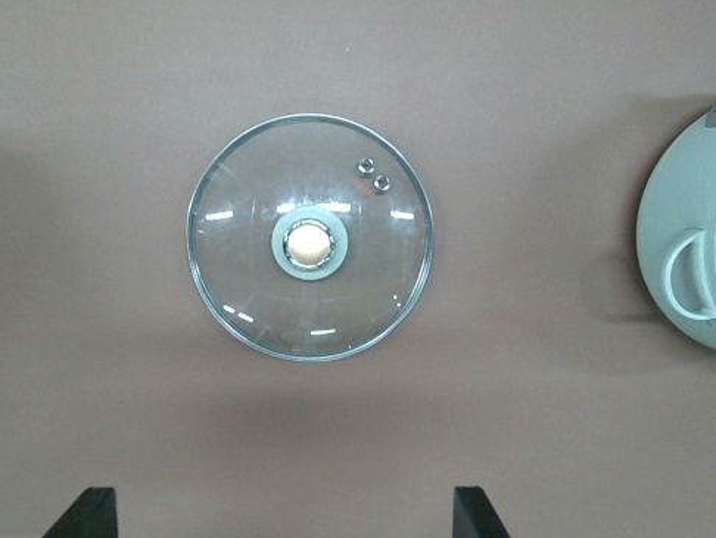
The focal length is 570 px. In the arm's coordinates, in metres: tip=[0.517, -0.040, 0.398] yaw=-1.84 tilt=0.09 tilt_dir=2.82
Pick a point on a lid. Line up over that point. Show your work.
Lid: at (310, 217)
Where the gripper would land: (314, 276)
Offset right in the image ≈ -0.003 m
Offset up in the image ≈ 0.055 m
Image right, in the arm's axes = (cos(yaw), sin(yaw)) = (cos(-1.84), sin(-1.84)) = (-0.266, -0.964)
Image up, in the arm's axes = (-sin(yaw), cos(yaw)) = (0.964, -0.266)
Move = offset right × image right + offset up × image up = -0.003 × (-0.266, -0.964) + 0.055 × (0.964, -0.266) = (0.054, -0.012) m
Target = tip + move = (0.517, -0.040) + (0.054, -0.012) = (0.571, -0.052) m
Distance to move = √(0.054² + (-0.012)²) = 0.055 m
Lined up before moving (within 0.02 m)? 0.055 ≥ 0.02, so no
